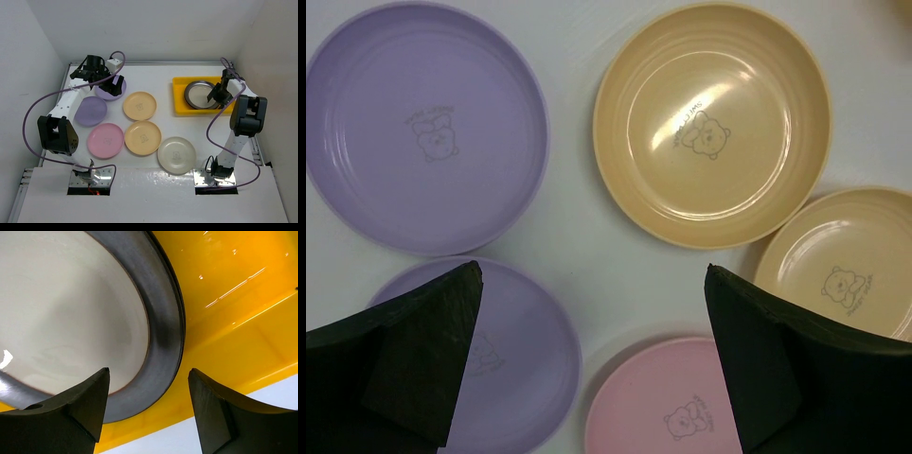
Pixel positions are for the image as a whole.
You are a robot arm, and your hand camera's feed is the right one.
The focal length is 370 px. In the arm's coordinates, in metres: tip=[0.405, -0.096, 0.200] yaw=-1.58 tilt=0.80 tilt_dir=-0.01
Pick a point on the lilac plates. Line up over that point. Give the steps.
Lilac plates: pixel (424, 128)
Going straight down, the gripper lands at: (604, 233)
Error right in the image ≈ -0.150 m
Error up in the image ≈ 0.091 m
Image right, in the arm's axes = (cos(yaw), sin(yaw)) = (cos(-1.58), sin(-1.58)) = (-0.009, -1.000)
Image up, in the arm's axes = (-sin(yaw), cos(yaw)) = (1.000, -0.009)
Move = error right * image right + error up * image up = -0.150 * (-0.009, -1.000) + 0.091 * (1.000, -0.009) = (0.092, 0.149) m
Goal = tip + move = (0.405, -0.096) + (0.092, 0.149) = (0.497, 0.053) m
Distance to move = sqrt(0.092^2 + 0.149^2) = 0.175 m
Already lined up (within 0.02 m)? 0.175 >= 0.02, so no
